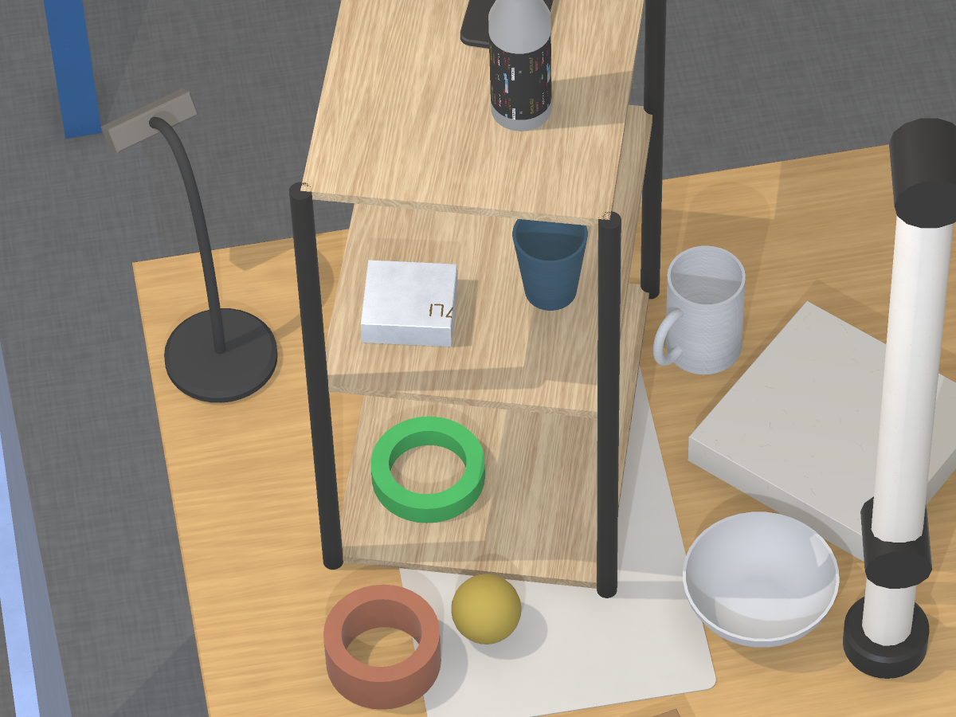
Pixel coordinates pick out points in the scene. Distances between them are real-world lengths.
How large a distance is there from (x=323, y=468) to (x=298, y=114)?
1.790 m

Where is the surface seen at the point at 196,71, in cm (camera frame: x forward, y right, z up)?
(554.1, -38.8, 39.6)

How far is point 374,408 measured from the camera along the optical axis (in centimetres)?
399.5

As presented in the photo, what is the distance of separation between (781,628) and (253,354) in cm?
61.0

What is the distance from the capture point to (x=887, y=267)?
4104 millimetres

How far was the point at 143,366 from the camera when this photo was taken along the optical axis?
17.175 feet

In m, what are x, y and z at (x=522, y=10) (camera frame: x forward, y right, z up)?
(3.376, 0.037, 0.292)

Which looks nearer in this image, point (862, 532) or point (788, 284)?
point (862, 532)

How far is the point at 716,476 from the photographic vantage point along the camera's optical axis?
394.7 centimetres

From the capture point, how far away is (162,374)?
4.040 metres

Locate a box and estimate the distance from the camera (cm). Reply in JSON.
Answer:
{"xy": [814, 427], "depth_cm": 393.2}

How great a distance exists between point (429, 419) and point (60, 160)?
1.615 meters

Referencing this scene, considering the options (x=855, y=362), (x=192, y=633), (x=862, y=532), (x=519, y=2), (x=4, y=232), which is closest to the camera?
(x=519, y=2)

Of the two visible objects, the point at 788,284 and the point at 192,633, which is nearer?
the point at 788,284

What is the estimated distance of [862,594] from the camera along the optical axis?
3.862 metres

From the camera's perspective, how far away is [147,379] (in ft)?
17.131

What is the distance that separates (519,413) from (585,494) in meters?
0.118

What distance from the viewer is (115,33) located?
5.586m
